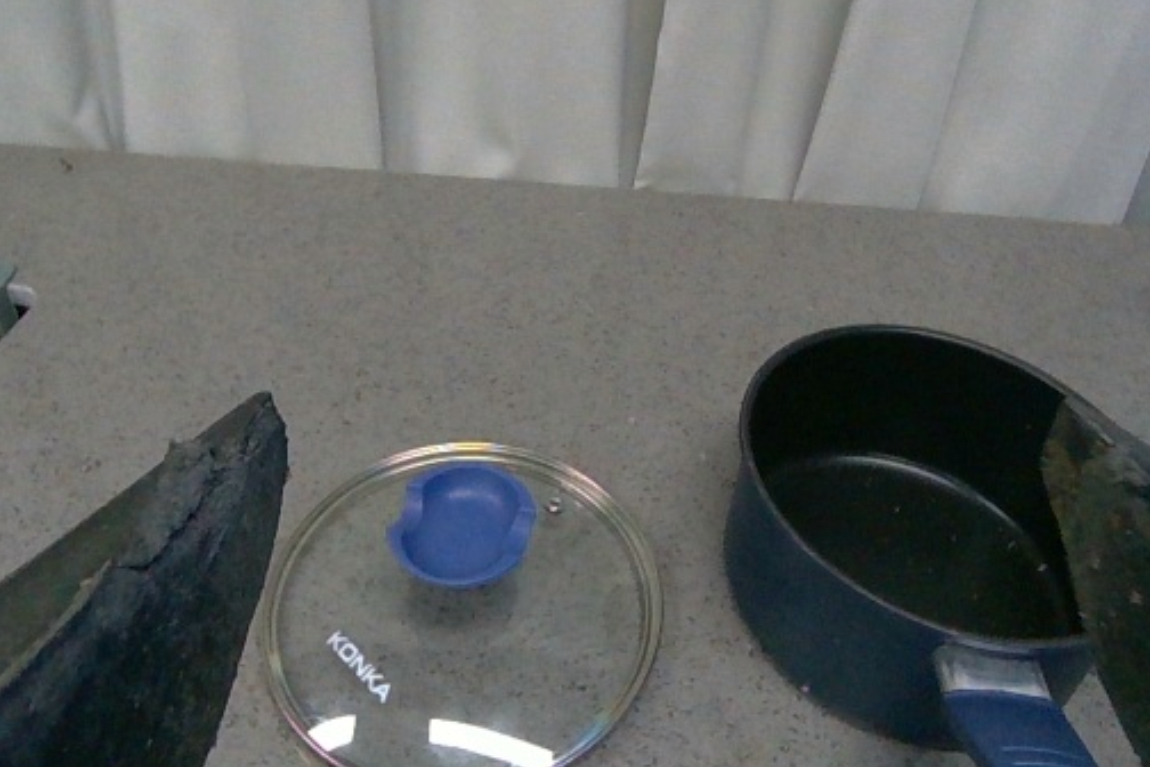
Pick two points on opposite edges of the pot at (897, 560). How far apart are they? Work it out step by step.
Actual span ≈ 17.7 cm
Edges: (880, 326), (924, 744)
Span in the image = √((924 - 880)² + (744 - 326)²) = 420 px
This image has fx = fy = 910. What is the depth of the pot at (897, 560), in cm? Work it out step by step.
Depth = focal length × actual span / span in the image = 910 × 17.7 / 420 = 38.4 cm
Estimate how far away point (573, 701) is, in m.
0.36
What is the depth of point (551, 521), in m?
0.44
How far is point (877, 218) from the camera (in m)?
0.70
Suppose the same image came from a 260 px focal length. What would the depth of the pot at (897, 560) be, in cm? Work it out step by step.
Depth = focal length × actual span / span in the image = 260 × 17.7 / 420 = 11.0 cm
